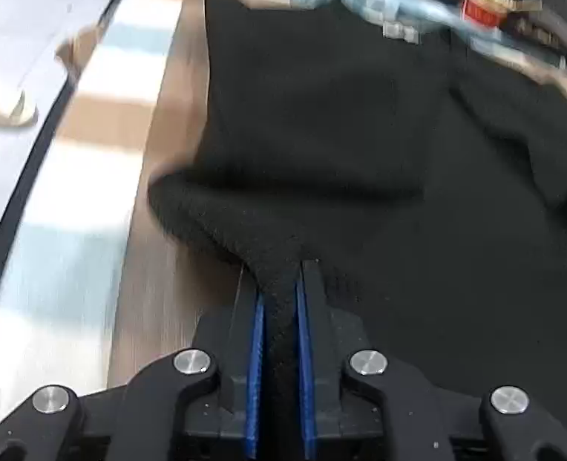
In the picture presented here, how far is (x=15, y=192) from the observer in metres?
0.870

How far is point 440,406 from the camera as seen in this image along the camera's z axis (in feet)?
0.230

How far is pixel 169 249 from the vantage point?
282mm

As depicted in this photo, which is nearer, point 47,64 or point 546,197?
point 546,197

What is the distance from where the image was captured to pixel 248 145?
1.083 ft

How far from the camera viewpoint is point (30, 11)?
1354 mm

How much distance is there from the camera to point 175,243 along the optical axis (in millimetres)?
286

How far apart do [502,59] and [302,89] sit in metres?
0.472

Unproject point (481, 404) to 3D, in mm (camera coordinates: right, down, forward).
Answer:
(34, 32, 72)

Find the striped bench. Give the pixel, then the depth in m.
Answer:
(116, 74), 0.382 m

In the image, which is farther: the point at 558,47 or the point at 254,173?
the point at 558,47

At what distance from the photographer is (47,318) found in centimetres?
22.3

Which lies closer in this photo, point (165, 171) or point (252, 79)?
point (165, 171)

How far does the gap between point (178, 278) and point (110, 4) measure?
163.5 cm

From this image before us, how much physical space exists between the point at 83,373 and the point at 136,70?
28.8 centimetres

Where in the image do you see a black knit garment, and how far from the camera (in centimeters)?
(442, 163), 40.0 centimeters

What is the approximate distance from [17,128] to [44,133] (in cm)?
7.6

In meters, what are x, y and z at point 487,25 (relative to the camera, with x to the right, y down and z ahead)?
(0.582, -0.557, 1.121)

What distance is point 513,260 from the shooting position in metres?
0.340
